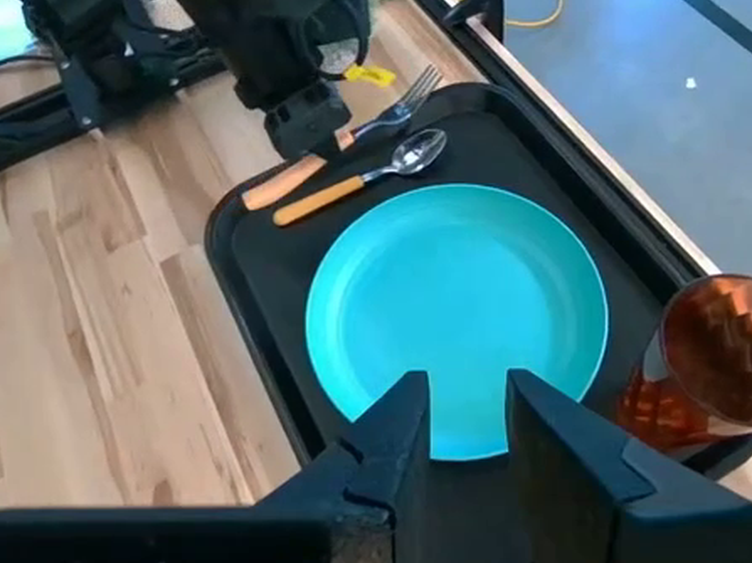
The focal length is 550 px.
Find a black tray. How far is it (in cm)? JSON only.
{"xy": [502, 155], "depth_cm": 57.9}
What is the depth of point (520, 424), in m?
0.09
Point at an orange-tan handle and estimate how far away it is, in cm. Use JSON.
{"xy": [293, 212], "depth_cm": 55.7}
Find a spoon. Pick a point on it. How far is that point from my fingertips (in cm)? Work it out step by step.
Where the fingertips would meet: at (472, 392), depth: about 10.9 cm
Spoon: at (416, 153), depth: about 57.3 cm
Forward = object depth - fingertip depth = 57.3 - 10.9 = 46.4 cm
Right of the fingertips: about -1.4 cm
Down from the fingertips: about -17.2 cm
Straight-line distance = sqrt(forward^2 + right^2 + down^2) = sqrt(46.4^2 + (-1.4)^2 + (-17.2)^2) = 49.5 cm
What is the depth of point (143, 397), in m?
0.49
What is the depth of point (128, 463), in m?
0.47
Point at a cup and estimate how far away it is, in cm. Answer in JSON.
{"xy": [730, 378], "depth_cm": 36.8}
